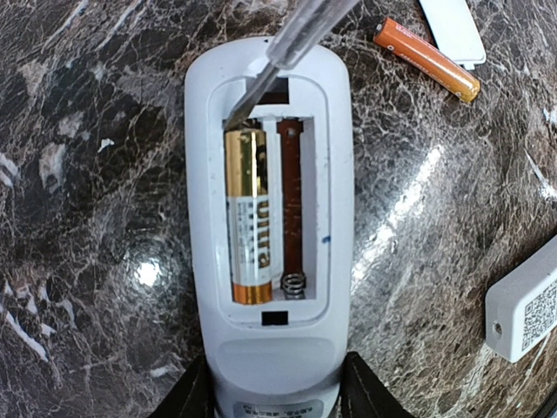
[request] Suppose the orange battery near (x=393, y=37) gets bumped rightward in the photo. Does that move it toward the centre?
(1) no (2) yes
[reply] 1
[request] If the orange battery near (x=393, y=37) and the spring swapped places, which one would move rightward in the picture, the spring or the orange battery near (x=393, y=37)?
(1) the spring (2) the orange battery
[reply] 1
